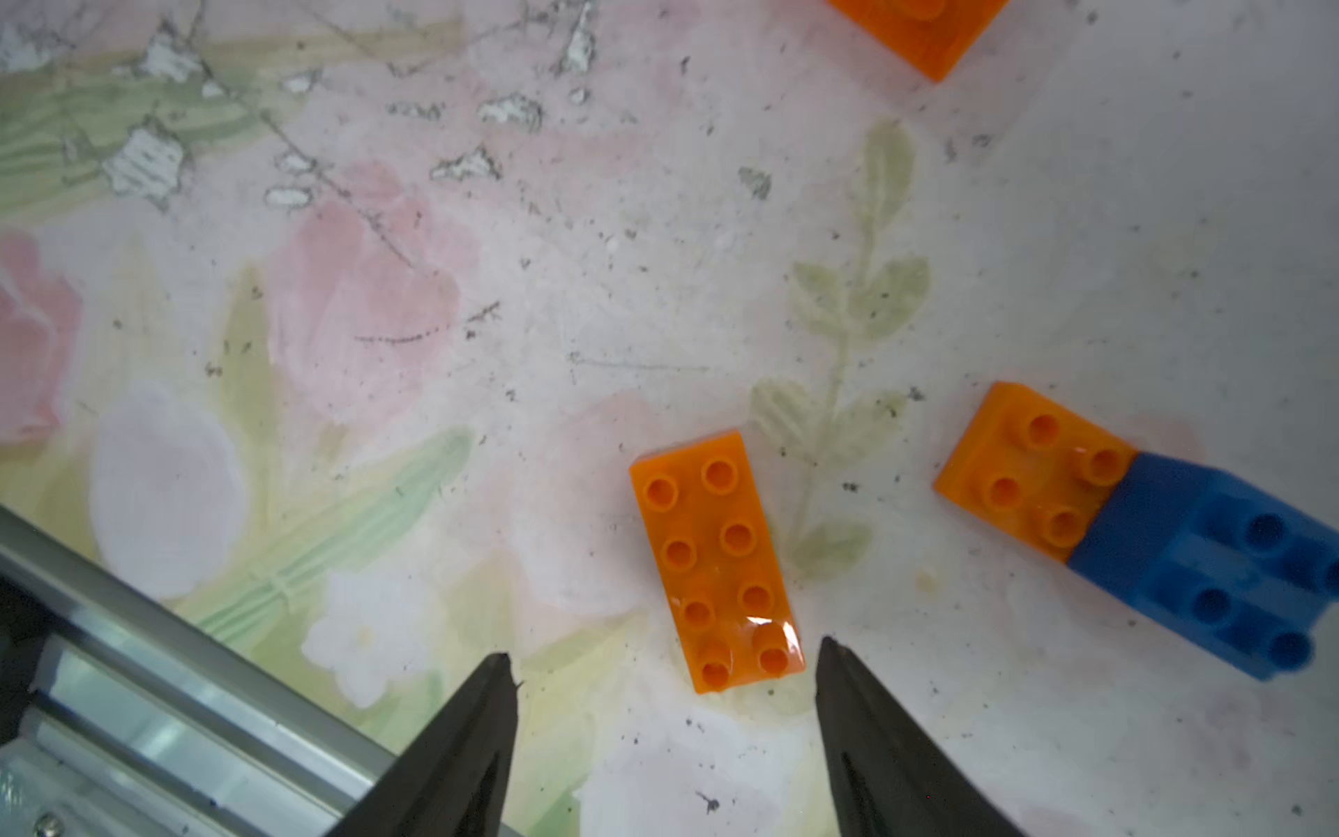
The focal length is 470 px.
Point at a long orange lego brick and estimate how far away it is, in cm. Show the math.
Pixel: (694, 489)
Edge pixels: (683, 447), (750, 682)
Apparent span = √((750 − 683)² + (682 − 447)²) = 244 px
Real span ≈ 6.2 cm
Depth = focal length × real span / apparent span = 470 × 6.2 / 244 = 11.9 cm
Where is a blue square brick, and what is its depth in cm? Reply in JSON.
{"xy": [1211, 556], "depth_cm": 9.5}
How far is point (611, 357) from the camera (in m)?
0.134
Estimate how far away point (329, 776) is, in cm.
15.9
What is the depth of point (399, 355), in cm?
14.1
